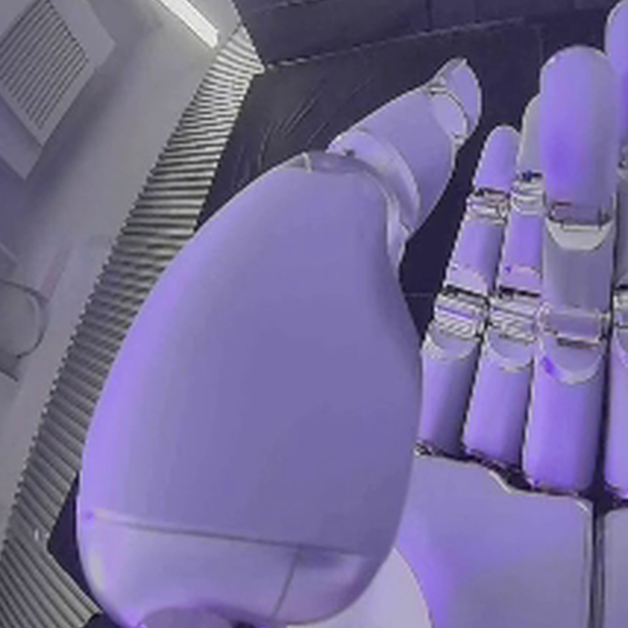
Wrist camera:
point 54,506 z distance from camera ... 1.09 m
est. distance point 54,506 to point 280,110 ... 1.27 m
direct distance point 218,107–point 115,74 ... 0.72 m
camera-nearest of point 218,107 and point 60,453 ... point 60,453
